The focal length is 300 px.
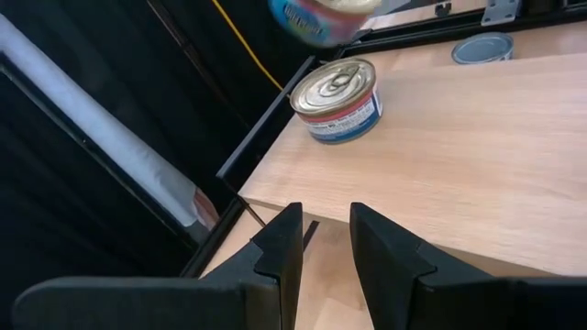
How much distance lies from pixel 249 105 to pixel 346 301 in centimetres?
179.3

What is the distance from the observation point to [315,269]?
388 millimetres

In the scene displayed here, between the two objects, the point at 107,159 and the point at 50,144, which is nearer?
the point at 50,144

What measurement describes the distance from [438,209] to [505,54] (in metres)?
0.392

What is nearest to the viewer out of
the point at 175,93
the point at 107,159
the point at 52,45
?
the point at 52,45

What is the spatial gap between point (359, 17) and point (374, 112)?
8.7 centimetres

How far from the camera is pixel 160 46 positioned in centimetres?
147.0

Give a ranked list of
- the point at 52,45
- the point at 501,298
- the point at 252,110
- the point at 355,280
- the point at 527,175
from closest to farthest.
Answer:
the point at 501,298 < the point at 527,175 < the point at 355,280 < the point at 52,45 < the point at 252,110

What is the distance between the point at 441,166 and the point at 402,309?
0.189 metres

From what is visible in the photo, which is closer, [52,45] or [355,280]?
[355,280]

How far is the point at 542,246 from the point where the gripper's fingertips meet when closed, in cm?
14.1

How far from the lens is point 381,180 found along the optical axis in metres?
0.246

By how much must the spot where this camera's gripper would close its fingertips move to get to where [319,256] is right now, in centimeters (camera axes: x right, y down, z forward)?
(2.2, 10.0, 28.9)

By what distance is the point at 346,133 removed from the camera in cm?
28.4

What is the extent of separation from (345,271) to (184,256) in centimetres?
138.1

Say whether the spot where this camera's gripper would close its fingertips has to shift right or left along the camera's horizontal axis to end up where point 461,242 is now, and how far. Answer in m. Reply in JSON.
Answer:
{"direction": "right", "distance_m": 0.094}

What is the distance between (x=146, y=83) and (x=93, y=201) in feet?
1.791

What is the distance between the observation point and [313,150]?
30.9 centimetres

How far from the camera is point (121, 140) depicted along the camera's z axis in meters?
1.163

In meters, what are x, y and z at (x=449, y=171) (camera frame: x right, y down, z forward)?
(0.116, 0.003, 0.222)

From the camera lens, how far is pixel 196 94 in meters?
1.637

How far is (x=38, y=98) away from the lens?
1002 millimetres

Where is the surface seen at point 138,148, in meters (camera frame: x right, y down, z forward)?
(-0.646, -0.082, 1.216)

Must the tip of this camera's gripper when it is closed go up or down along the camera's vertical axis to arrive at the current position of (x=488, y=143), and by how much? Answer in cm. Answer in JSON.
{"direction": "up", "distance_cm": 3.8}

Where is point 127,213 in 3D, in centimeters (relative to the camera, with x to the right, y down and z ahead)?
(-73.5, 19.7, 128.4)

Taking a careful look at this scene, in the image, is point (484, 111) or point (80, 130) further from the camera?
point (80, 130)

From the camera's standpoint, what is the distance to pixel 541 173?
7.48 inches
